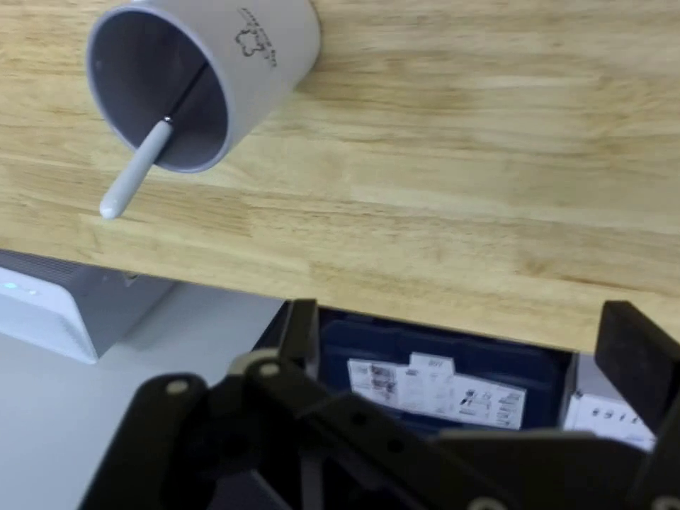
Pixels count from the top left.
Q1. How far is point (147, 386) from the dark blue case at (431, 337)? (Use "unknown" if it's out of view.)
A1. The vector from point (147, 386) to the dark blue case at (431, 337) has a length of 69.3 centimeters.

